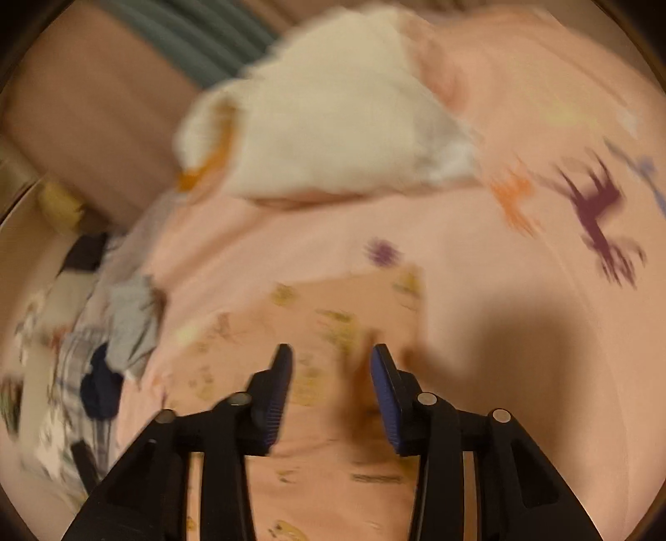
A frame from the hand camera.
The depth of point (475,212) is 0.17 meters.
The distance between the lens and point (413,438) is 0.07 meters.
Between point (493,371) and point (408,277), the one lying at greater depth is point (408,277).
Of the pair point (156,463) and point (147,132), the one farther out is point (147,132).
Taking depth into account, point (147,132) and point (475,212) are 1.33 meters apart.
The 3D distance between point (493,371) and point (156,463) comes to 0.16 meters.
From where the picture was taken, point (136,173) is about 0.92 meters away.
